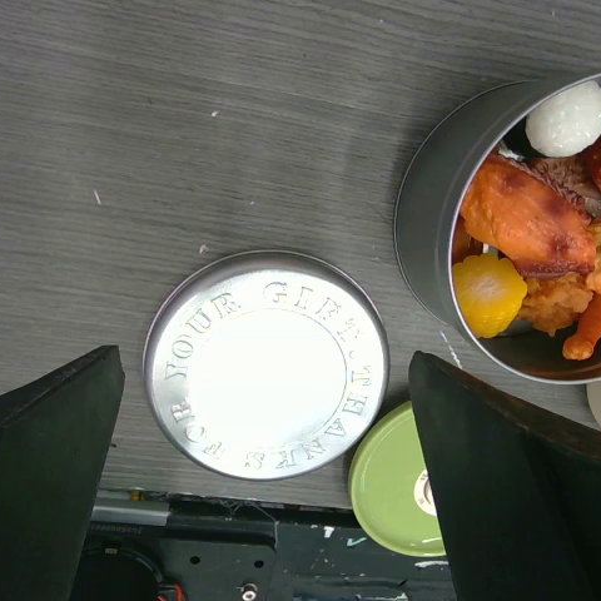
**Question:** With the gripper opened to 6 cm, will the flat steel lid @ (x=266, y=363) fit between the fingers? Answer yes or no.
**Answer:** No

